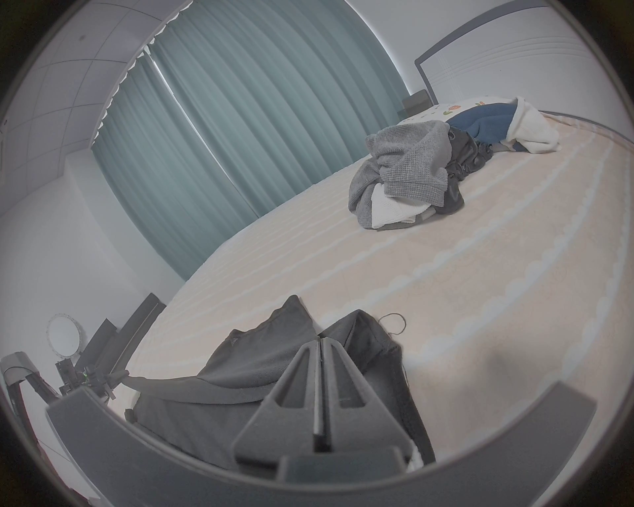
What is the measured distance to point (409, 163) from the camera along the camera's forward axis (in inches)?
7.64

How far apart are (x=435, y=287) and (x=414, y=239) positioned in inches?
3.38

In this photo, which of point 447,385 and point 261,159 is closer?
point 447,385

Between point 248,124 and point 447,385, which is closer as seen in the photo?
point 447,385

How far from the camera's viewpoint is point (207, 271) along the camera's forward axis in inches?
33.47

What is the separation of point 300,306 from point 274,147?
151.5 cm

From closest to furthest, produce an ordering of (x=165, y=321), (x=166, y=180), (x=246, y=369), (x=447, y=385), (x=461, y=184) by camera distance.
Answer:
(x=447, y=385), (x=246, y=369), (x=461, y=184), (x=165, y=321), (x=166, y=180)

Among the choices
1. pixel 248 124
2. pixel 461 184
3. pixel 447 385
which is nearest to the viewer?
pixel 447 385

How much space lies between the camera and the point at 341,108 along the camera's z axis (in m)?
1.141

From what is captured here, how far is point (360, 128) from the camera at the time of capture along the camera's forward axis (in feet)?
4.019

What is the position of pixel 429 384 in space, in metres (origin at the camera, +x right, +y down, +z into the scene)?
(0.079, 0.092, 0.088)

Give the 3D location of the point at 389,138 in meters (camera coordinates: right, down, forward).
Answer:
(0.129, -0.204, 0.255)

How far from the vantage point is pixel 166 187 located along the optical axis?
1.497 meters

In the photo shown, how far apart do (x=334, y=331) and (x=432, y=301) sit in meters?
0.095

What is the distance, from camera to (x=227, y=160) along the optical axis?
1.368m

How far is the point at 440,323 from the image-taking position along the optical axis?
11.6 centimetres

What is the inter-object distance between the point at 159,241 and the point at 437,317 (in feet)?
9.554

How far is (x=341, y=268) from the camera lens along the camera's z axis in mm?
245

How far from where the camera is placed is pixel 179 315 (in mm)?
524

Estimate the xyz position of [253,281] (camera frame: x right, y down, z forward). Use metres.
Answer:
(-0.145, 0.065, 0.380)

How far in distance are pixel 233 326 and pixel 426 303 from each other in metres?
0.300

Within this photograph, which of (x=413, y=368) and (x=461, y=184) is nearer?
(x=413, y=368)

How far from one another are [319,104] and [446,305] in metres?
1.611
